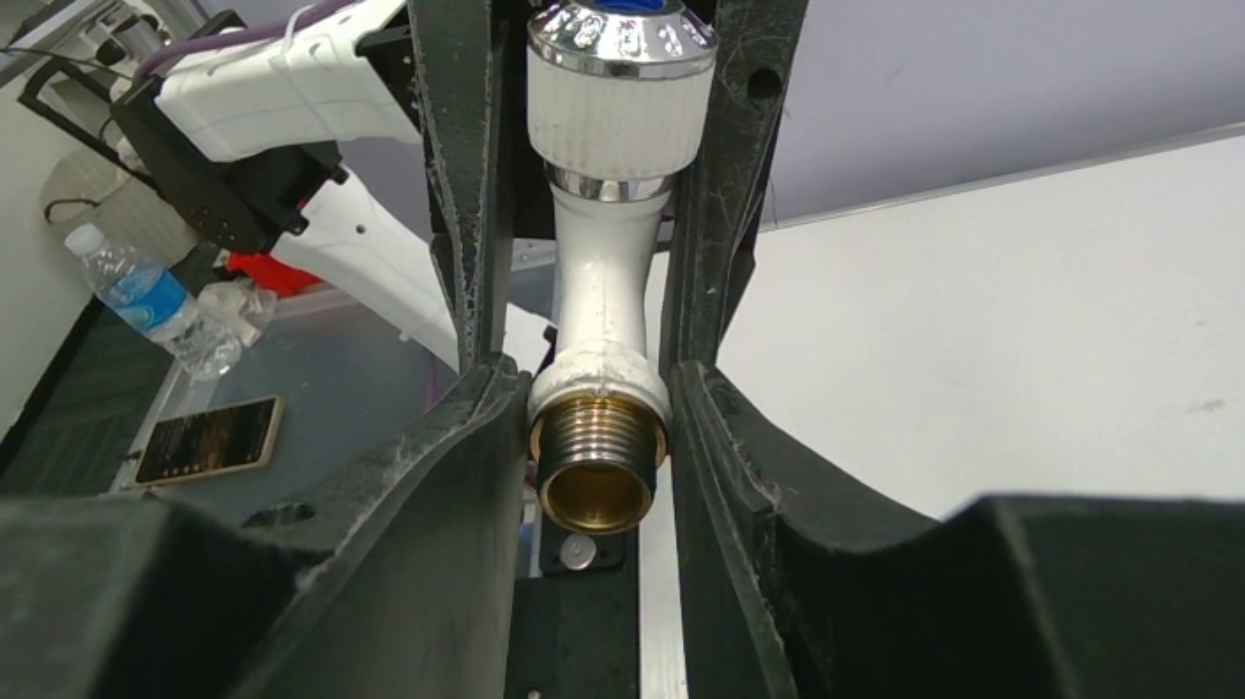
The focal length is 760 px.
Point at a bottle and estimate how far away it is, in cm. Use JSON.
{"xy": [133, 283], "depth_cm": 80.7}
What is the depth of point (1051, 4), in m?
0.66
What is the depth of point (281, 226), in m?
0.48
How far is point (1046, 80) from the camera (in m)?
0.71
